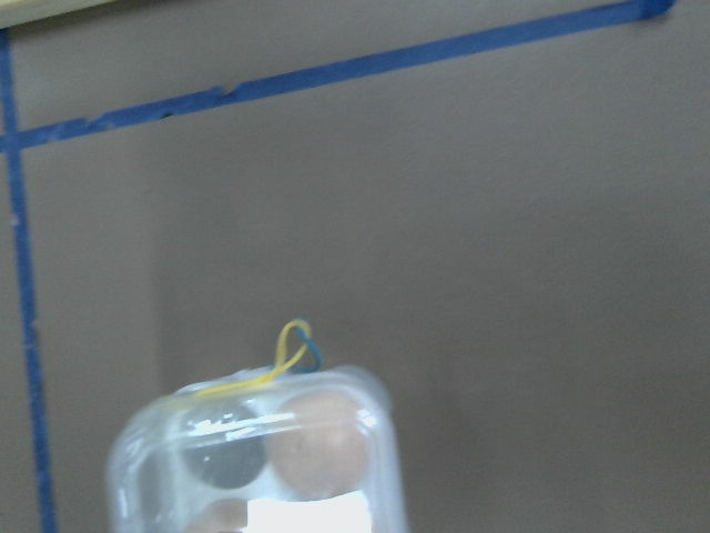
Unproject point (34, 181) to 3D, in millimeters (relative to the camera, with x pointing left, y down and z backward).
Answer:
(181, -47, -289)

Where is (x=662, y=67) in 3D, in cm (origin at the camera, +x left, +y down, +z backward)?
(-14.0, -9.0, -23.3)

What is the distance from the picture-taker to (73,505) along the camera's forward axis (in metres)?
0.277

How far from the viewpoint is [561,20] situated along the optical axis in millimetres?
242

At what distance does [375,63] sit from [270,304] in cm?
13.3

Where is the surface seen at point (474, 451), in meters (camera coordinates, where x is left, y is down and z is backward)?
(-0.056, 0.089, -0.245)

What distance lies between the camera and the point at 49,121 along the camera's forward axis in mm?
288

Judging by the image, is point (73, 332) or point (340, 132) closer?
point (340, 132)

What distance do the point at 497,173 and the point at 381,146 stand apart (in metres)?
0.058

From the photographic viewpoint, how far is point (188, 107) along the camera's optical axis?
0.274 meters

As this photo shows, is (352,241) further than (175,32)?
No

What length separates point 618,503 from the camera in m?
0.233

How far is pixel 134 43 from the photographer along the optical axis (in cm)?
28.0

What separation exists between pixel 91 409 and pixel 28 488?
0.060 metres

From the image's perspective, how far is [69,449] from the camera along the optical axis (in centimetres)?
27.9

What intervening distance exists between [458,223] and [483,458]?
0.368 feet

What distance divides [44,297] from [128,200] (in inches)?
2.87

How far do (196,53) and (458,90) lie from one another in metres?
0.140

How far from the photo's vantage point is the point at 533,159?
24.2 cm

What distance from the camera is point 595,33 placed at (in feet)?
0.785
